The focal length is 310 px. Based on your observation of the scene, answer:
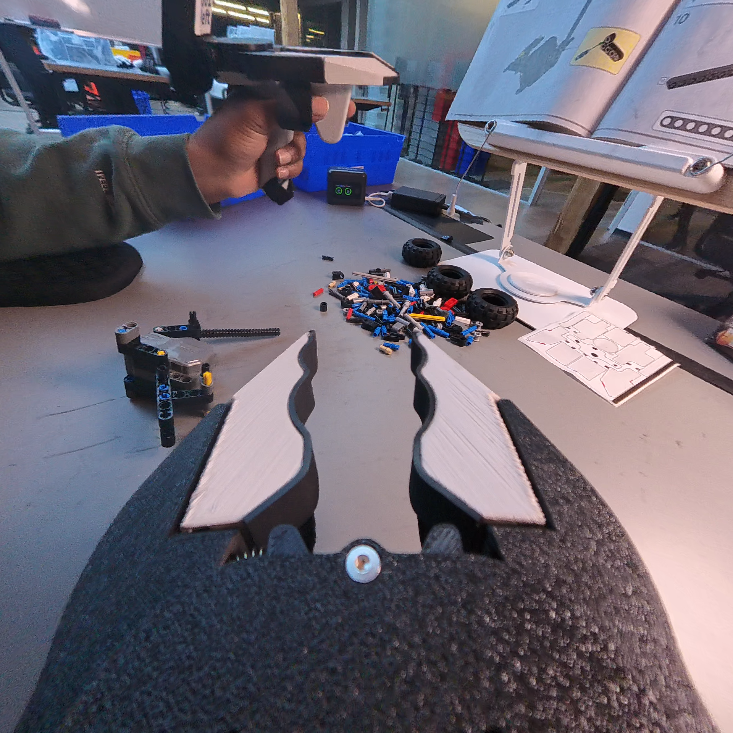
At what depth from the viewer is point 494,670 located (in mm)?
41

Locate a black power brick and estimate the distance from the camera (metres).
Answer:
[418,200], 0.619 metres

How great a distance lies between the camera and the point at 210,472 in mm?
72

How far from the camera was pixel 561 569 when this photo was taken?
0.180ft

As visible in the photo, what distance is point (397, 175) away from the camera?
4.081 meters

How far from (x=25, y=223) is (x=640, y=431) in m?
0.566

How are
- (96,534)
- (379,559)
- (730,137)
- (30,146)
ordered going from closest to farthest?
1. (379,559)
2. (96,534)
3. (730,137)
4. (30,146)

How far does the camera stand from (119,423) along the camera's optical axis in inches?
8.16

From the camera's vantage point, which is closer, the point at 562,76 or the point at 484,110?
the point at 562,76

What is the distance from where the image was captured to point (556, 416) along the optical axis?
25.2cm

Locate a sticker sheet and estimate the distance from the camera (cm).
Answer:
[594,353], 31.7 cm

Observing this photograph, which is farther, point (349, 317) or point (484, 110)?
point (484, 110)

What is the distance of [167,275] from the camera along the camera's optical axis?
0.354 meters

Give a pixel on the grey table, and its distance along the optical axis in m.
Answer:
(238,254), 0.412 m

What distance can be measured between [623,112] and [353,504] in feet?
1.234

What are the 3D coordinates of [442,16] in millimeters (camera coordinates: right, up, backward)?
(952, 4392, -3865)

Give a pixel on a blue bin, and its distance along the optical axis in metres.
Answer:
(349, 154), 0.663 metres

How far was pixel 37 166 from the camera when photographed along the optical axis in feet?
0.881

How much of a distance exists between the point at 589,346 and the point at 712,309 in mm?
2117

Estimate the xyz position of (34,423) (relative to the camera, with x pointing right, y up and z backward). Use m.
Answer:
(-0.217, -0.037, -0.201)

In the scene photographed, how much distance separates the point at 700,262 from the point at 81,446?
4141mm
